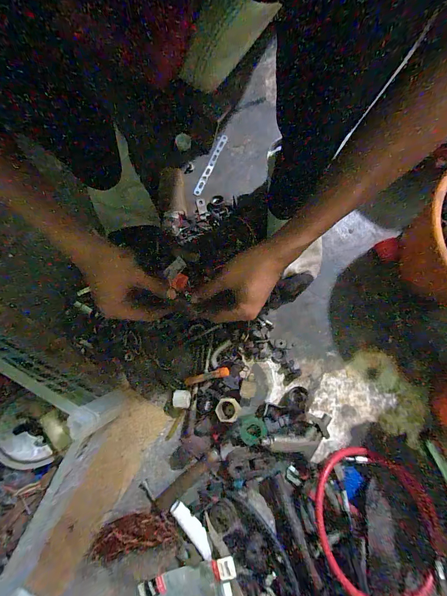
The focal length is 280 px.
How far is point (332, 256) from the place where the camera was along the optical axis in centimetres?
52.1

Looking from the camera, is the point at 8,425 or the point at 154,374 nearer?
the point at 8,425

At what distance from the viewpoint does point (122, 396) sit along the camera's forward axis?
0.455 meters

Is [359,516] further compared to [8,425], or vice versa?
[359,516]

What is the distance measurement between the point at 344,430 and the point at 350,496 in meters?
0.090

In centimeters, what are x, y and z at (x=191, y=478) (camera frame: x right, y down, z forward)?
(-5.1, 28.6, 43.9)

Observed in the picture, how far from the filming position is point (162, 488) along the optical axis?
0.441 meters

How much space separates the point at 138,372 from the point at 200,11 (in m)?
0.535

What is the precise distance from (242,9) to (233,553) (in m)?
0.760

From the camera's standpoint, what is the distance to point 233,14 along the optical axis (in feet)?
1.205

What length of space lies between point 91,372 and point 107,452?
0.129 m

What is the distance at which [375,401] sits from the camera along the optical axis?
1.542ft

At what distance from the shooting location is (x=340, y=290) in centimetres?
51.1

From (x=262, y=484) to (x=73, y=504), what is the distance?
0.296m

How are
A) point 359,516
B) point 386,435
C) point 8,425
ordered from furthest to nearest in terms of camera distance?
point 386,435 > point 359,516 > point 8,425

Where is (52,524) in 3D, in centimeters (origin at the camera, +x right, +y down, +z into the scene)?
(-25.8, 34.1, 41.6)

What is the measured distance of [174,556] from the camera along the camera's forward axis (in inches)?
16.54

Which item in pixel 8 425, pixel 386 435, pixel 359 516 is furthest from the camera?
pixel 386 435

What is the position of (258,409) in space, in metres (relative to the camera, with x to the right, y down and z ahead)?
(0.058, 0.183, 0.454)

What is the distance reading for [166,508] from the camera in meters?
0.434

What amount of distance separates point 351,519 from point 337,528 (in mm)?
24

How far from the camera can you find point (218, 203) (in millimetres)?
518
